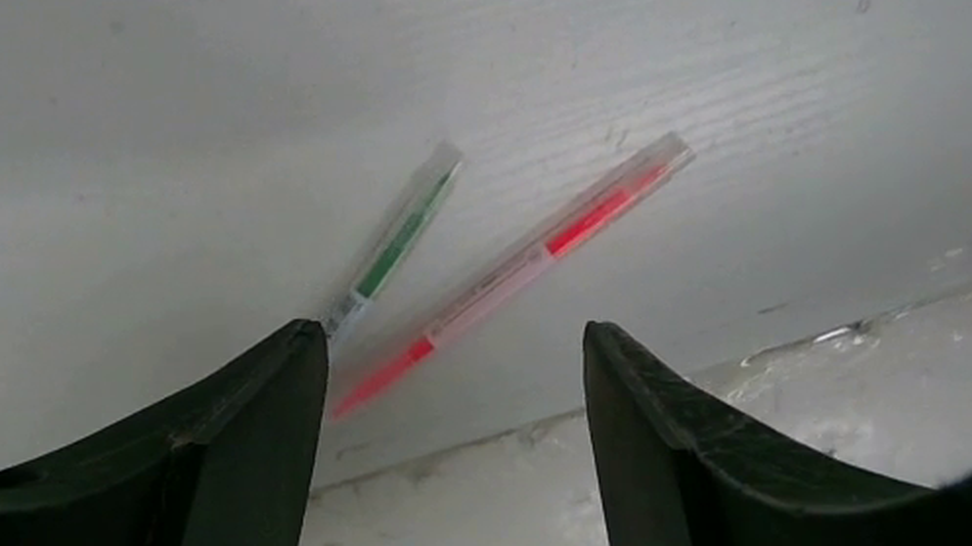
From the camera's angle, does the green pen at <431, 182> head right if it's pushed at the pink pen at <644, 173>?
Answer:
Yes
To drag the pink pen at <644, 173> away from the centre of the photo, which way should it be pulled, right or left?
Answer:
Right
